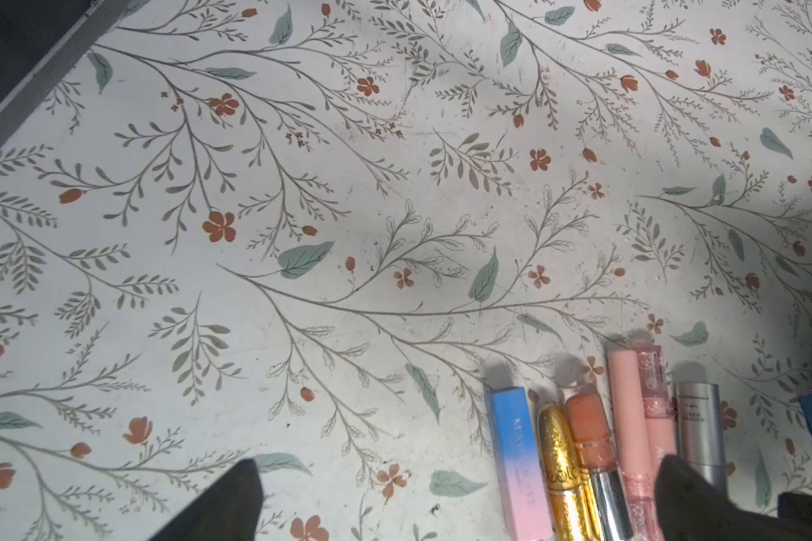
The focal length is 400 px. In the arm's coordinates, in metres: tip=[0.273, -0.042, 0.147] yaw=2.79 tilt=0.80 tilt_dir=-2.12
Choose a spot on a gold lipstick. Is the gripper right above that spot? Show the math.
Gold lipstick: pixel (556, 438)
Where the gripper would land: (407, 427)
Gap right in the picture ≈ 0.081 m
Gap up in the picture ≈ -0.005 m
Picture right, in the arm's axes = (cos(yaw), sin(yaw)) = (cos(2.79), sin(2.79)) = (-0.939, 0.344)
Picture up, in the arm's axes = (-sin(yaw), cos(yaw)) = (-0.344, -0.939)
Move = gap right × picture right + gap up × picture up = 0.081 × (-0.939, 0.344) + (-0.005) × (-0.344, -0.939) = (-0.074, 0.033) m
New position = tip + move = (0.273, -0.042) + (-0.074, 0.033) = (0.199, -0.009) m
Length of the move = √((-0.074)² + 0.033²) = 0.081 m
Lined up (within 0.02 m)? 0.081 ≥ 0.02, so no
